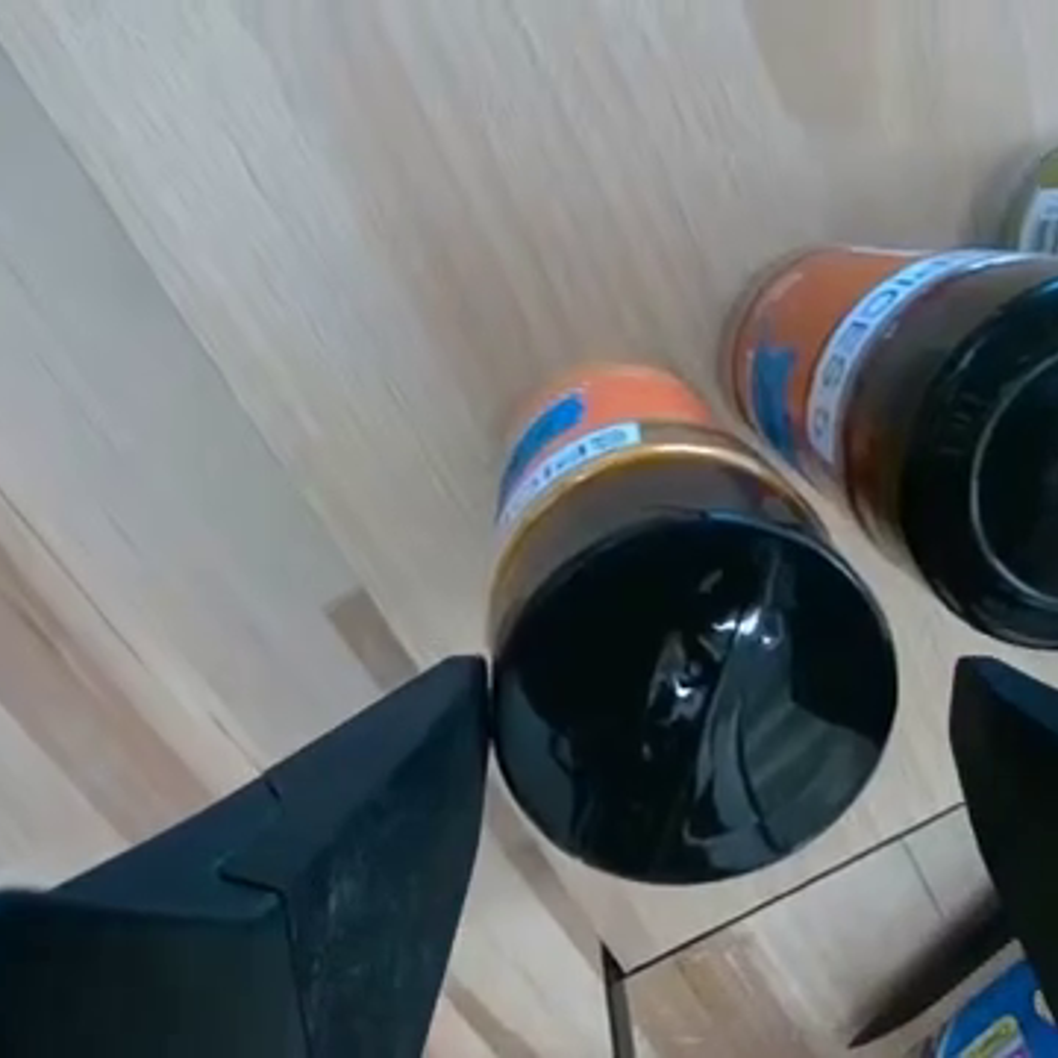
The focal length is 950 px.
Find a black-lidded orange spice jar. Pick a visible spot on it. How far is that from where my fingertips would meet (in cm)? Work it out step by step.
Where the fingertips would meet: pixel (727, 695), depth ~ 10.9 cm
Black-lidded orange spice jar: pixel (686, 621), depth ~ 9.7 cm
Ahead = object depth - fingertip depth = 9.7 - 10.9 = -1.2 cm
Right of the fingertips ~ -0.5 cm
Down from the fingertips ~ -1.0 cm
Distance = sqrt(ahead**2 + right**2 + down**2) = sqrt((-1.2)**2 + (-0.5)**2 + (-1.0)**2) = 1.6 cm
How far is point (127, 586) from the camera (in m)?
0.248
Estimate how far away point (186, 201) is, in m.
0.183
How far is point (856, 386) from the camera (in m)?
0.122
